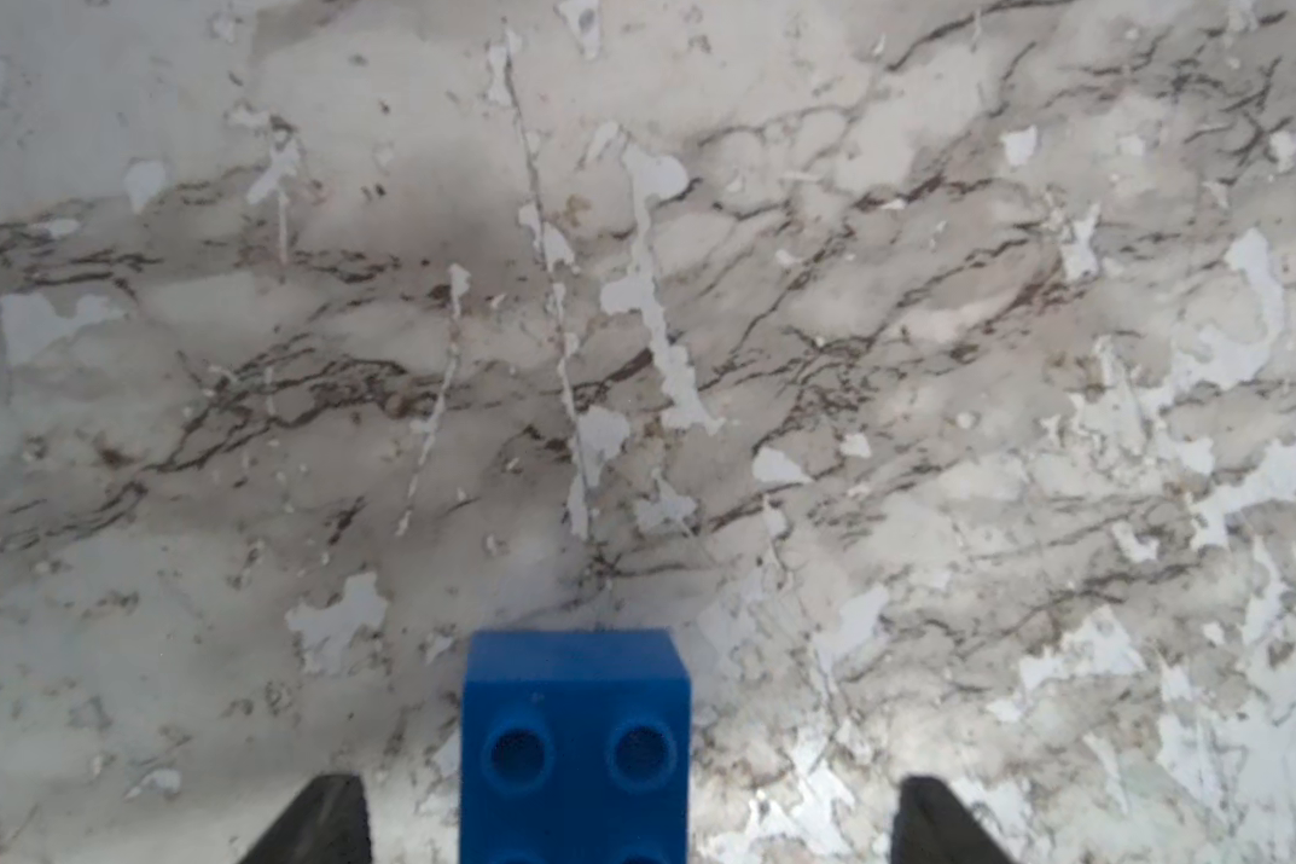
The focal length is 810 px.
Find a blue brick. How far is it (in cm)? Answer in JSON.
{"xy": [574, 765], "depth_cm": 11.0}
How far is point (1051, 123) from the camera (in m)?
0.14
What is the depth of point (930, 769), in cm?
13.8
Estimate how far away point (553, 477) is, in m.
0.13
